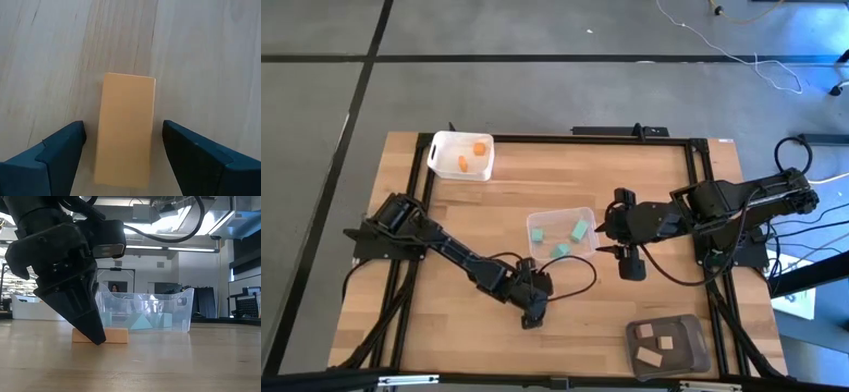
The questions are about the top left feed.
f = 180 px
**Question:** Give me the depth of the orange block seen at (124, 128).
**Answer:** 9.3 cm.

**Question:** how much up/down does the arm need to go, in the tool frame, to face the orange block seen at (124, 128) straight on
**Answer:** Up 0.9 cm.

